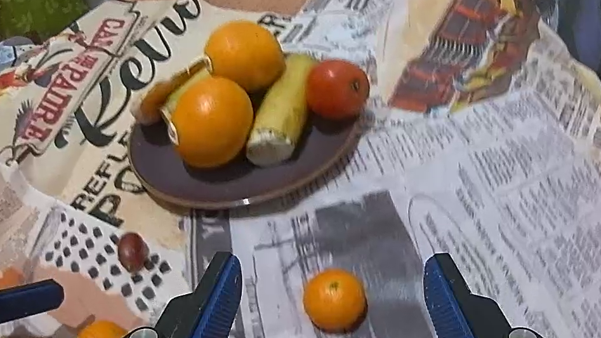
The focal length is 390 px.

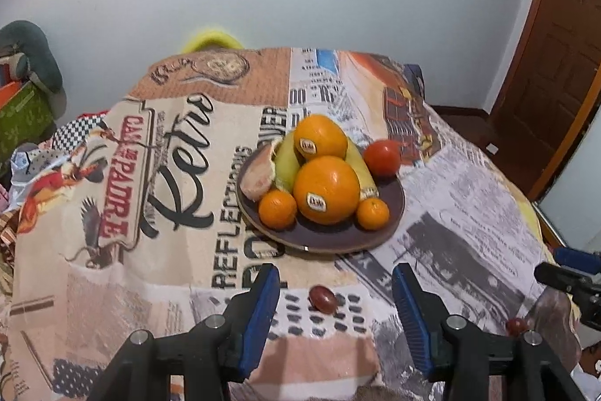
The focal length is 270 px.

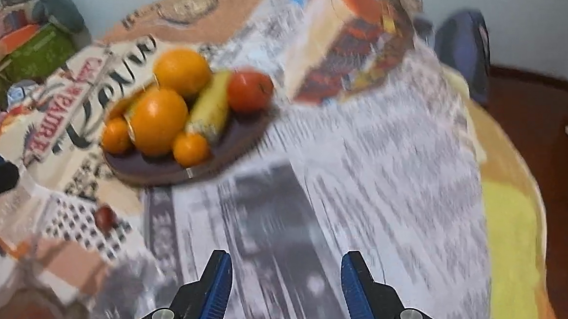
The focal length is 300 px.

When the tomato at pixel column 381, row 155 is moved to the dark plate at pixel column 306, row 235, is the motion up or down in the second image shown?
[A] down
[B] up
A
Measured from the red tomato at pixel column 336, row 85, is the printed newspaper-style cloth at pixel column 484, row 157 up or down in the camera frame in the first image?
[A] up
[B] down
B
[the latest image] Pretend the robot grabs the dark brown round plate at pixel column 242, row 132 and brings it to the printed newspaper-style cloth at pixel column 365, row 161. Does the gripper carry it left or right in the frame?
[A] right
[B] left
A
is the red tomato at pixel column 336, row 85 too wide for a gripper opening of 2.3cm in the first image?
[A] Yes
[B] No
A
